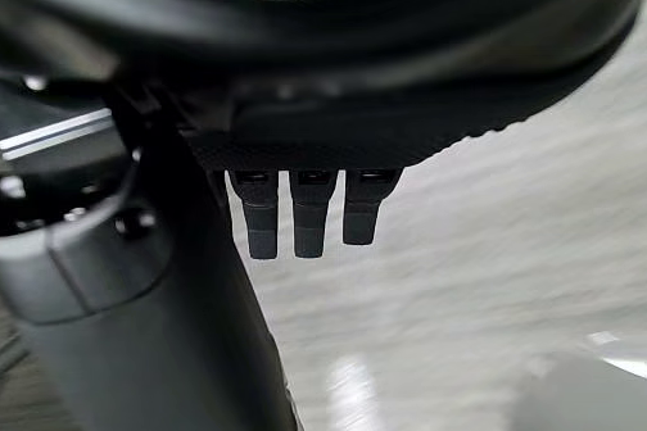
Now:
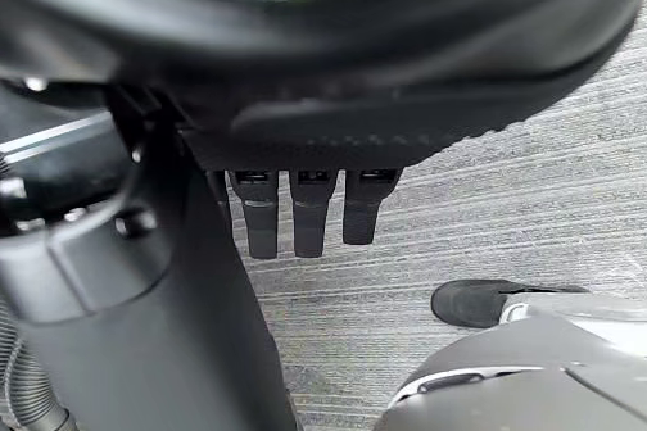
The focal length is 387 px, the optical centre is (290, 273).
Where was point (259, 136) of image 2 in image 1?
on the gripper
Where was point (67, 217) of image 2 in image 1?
on the gripper
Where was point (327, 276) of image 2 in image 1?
hidden
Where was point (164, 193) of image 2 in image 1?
on the gripper
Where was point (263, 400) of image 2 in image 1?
on the gripper
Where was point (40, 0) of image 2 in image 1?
on the gripper
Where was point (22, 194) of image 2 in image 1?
on the gripper
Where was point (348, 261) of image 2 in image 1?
hidden
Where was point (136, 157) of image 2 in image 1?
on the gripper
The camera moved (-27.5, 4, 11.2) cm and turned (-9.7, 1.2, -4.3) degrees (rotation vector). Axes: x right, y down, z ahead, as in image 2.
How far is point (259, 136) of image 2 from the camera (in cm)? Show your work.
In image 1: it moves with the camera, so can't triangulate
Depth by eye: about 6.5 cm
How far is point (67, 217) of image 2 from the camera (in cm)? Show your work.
In image 1: it moves with the camera, so can't triangulate
Depth by eye: about 4.6 cm
